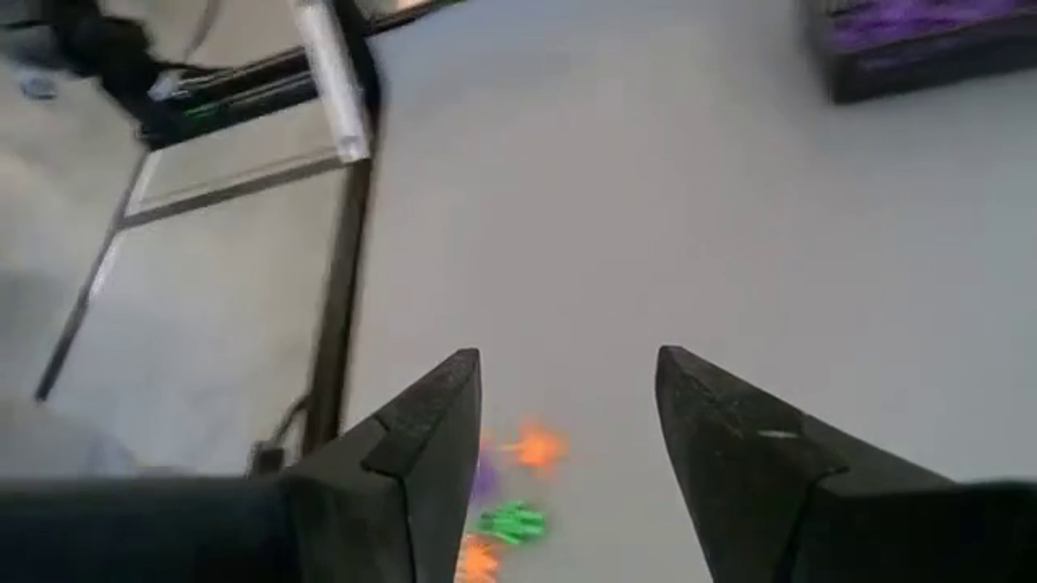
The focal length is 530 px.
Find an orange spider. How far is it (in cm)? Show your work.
Position in the image: (538, 451)
Opposite edges: (521, 435), (555, 462)
Size in pixels = sqrt((555 - 521)^2 + (462 - 435)^2) = 43 px
True size: about 2.3 cm
Distance from the camera = focal length * true size / size in pixels = 530 * 2.3 / 43 = 28.3 cm
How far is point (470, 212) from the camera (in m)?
0.378
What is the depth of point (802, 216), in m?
0.304
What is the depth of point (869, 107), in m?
0.324
